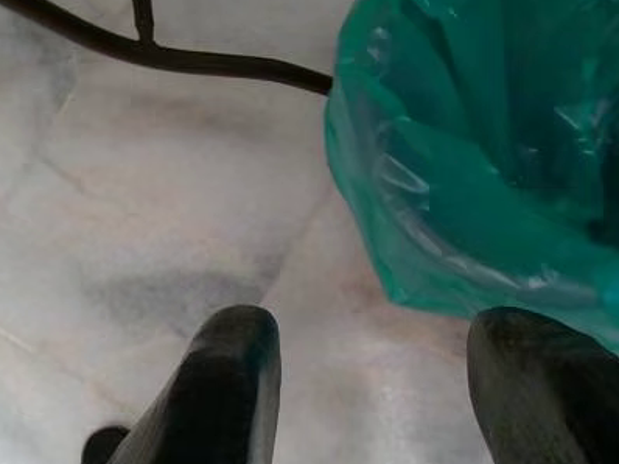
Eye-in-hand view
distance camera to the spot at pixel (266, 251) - 67.3 cm
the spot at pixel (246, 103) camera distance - 71.5 cm
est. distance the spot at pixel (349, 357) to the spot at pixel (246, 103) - 30.5 cm
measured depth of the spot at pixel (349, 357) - 64.1 cm
